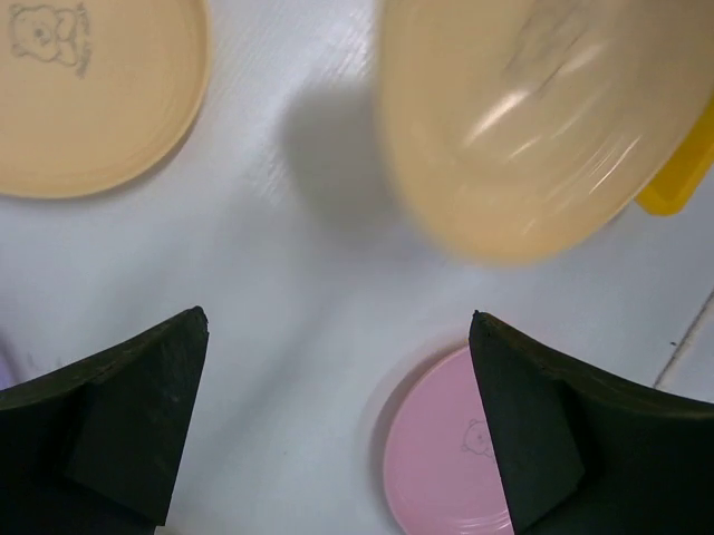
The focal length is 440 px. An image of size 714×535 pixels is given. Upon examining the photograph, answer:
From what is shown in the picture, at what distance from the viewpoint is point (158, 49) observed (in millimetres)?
284

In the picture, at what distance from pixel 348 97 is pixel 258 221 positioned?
113 millimetres

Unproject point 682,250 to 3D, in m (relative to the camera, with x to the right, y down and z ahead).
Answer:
(0.307, -0.017, 0.414)

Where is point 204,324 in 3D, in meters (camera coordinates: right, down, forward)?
(-0.053, 0.019, 0.148)

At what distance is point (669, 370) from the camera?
427 mm

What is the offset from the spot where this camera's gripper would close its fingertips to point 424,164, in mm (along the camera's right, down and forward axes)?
(33, -61, 31)

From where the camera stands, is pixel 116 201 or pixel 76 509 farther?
pixel 116 201

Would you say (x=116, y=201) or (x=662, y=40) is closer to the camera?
(x=662, y=40)

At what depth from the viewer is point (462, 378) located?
373mm

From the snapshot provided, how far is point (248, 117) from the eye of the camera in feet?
1.004

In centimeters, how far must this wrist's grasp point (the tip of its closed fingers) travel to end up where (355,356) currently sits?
20.5

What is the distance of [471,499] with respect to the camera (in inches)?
15.41

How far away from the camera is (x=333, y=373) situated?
13.60 inches

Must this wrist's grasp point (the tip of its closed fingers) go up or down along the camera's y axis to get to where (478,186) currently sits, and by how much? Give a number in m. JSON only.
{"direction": "up", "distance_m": 0.056}

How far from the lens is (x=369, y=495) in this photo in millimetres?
367

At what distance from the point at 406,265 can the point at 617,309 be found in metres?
0.214

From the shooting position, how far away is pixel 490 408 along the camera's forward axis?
0.418ft

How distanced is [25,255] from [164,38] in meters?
0.170

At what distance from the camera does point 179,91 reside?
28.9cm

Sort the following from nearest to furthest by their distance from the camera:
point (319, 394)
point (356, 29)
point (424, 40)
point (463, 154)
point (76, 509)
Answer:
point (76, 509) < point (424, 40) < point (463, 154) < point (356, 29) < point (319, 394)

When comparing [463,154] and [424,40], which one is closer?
[424,40]

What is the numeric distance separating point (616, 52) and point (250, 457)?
35.1cm

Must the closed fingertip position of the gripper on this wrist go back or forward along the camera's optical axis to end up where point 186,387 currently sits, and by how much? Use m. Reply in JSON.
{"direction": "back", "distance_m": 0.020}

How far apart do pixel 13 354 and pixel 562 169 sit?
0.358 meters

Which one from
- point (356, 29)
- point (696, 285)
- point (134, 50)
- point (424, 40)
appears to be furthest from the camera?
point (696, 285)

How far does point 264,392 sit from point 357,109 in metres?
0.225

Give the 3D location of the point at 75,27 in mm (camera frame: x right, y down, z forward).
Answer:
(-180, -152, 272)
